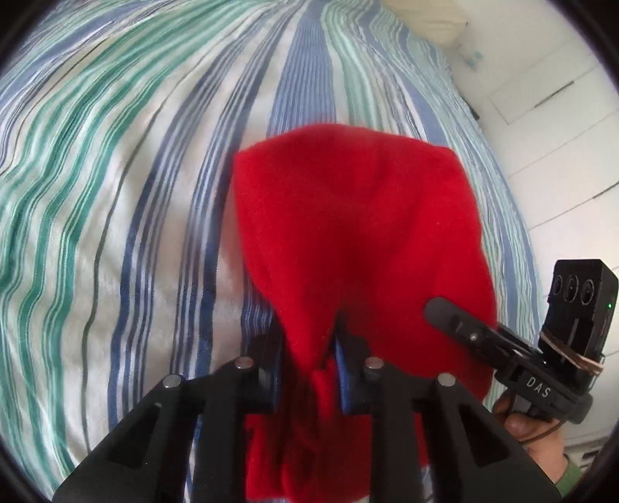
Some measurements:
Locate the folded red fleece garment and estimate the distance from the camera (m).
(x=356, y=240), 0.125 metres
